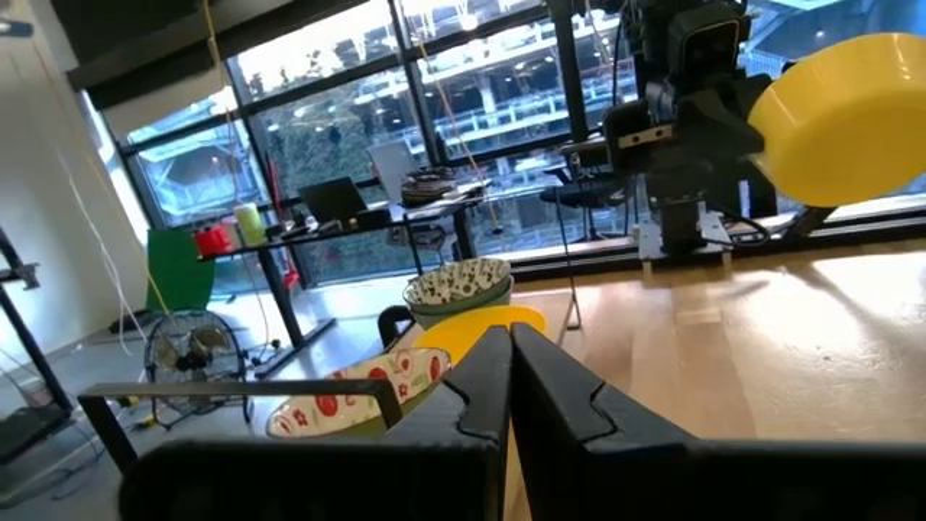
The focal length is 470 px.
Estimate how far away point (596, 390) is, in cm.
7.1
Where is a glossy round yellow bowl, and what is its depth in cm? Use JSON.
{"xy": [837, 116], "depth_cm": 30.2}
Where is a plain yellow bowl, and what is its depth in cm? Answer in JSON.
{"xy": [457, 332], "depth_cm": 42.9}
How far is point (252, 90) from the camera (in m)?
3.526
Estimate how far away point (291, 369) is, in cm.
274.5
